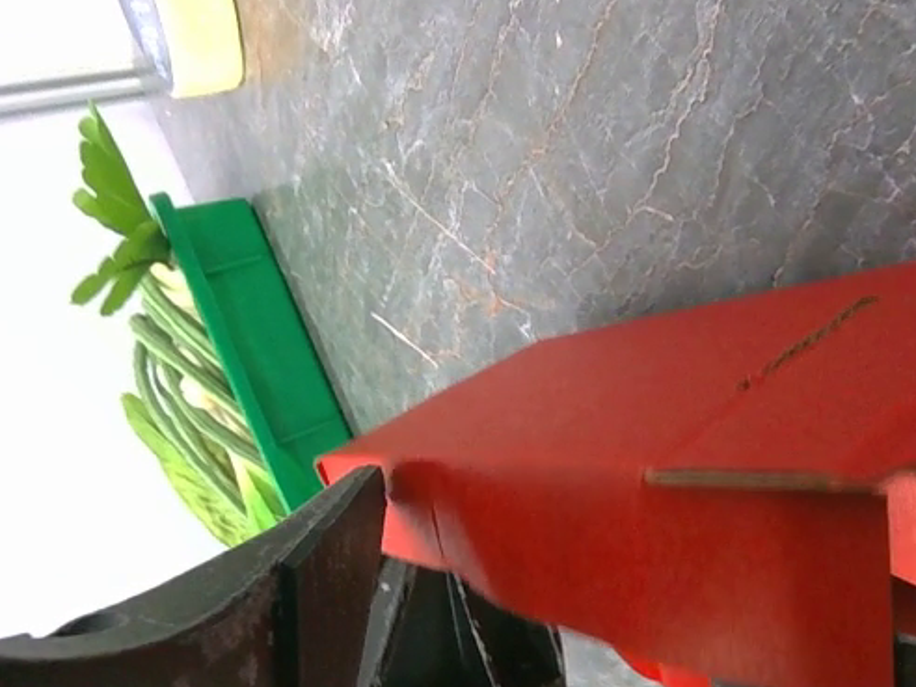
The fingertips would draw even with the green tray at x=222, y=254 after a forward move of 30.7 cm.
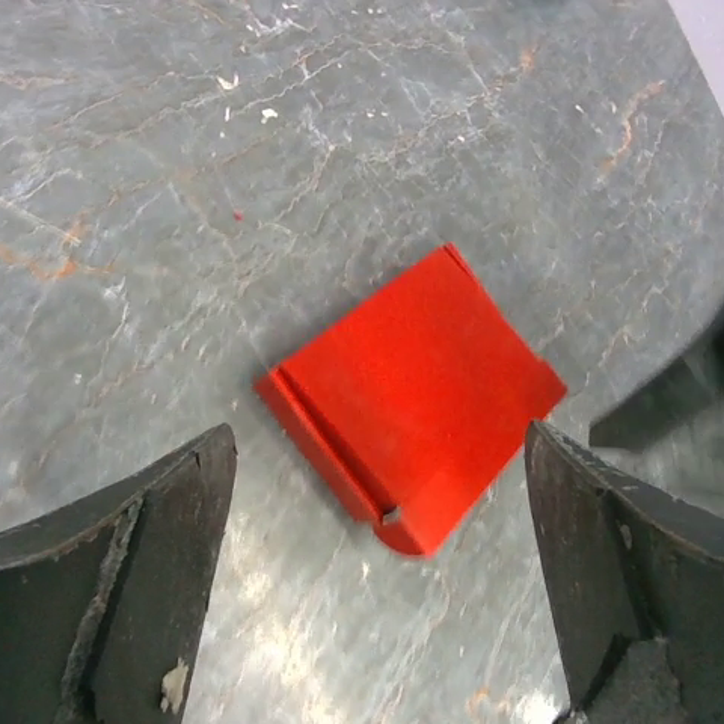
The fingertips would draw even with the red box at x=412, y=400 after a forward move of 7.9 cm.
